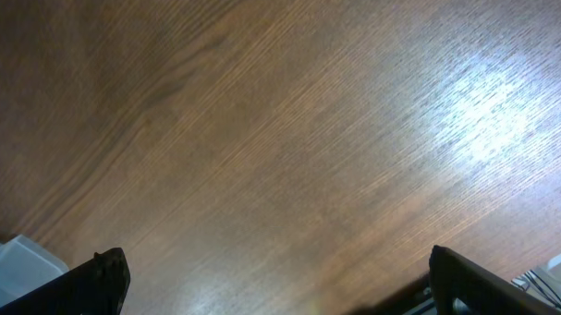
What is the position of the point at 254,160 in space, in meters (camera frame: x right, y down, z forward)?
(-0.024, 0.002, 0.278)

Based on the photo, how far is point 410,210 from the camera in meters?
0.29

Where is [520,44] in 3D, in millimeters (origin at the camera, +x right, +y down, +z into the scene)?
(187, -88, 236)

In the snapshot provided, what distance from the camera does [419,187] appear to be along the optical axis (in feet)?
0.94

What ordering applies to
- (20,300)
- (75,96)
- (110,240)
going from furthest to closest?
(110,240) → (75,96) → (20,300)

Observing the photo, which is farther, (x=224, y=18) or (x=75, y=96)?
(x=75, y=96)

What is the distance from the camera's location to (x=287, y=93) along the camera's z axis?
0.834ft

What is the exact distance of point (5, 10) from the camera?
23.2 centimetres

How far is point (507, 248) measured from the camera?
31.0 cm

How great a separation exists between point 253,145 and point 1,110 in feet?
0.76

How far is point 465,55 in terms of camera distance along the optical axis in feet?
0.79

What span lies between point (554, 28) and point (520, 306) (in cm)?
26.5

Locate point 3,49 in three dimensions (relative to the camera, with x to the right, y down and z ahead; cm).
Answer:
(-23.4, -9.1, 24.3)

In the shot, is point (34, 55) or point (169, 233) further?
point (169, 233)

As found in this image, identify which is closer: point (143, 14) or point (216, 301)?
point (143, 14)

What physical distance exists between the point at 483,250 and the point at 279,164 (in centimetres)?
23.0

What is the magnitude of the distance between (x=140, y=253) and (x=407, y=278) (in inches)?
11.43

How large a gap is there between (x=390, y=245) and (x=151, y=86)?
27.7 cm

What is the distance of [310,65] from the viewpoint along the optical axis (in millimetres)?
245

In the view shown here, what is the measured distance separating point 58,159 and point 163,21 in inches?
6.70

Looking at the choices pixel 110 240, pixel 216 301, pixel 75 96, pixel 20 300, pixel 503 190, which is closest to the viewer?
pixel 20 300

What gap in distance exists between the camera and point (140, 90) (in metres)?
0.26

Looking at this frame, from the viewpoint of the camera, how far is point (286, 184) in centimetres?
28.7
